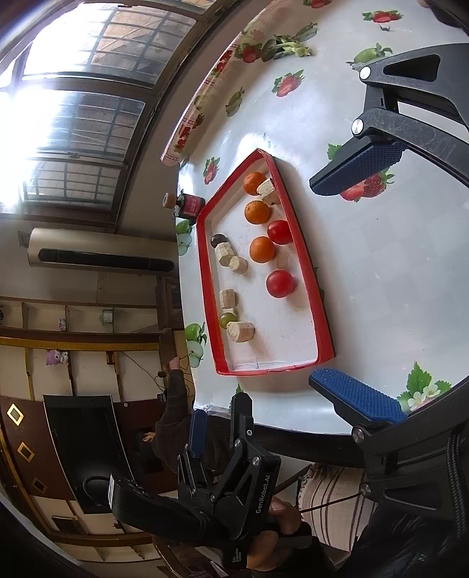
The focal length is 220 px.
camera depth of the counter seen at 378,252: 0.181 metres.
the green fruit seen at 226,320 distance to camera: 0.337 metres.
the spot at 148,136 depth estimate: 1.135 metres.
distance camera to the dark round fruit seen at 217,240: 0.372 metres.
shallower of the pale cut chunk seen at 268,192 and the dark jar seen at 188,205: The pale cut chunk.
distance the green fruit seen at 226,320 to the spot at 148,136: 1.451 metres.
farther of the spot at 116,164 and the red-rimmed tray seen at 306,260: The spot at 116,164.
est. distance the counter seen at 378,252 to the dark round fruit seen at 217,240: 0.263 metres.
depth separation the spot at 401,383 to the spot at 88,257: 1.409 metres.
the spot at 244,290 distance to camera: 0.337 metres.
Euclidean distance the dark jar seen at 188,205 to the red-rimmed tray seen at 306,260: 0.329 metres.
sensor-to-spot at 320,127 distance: 0.231 metres.
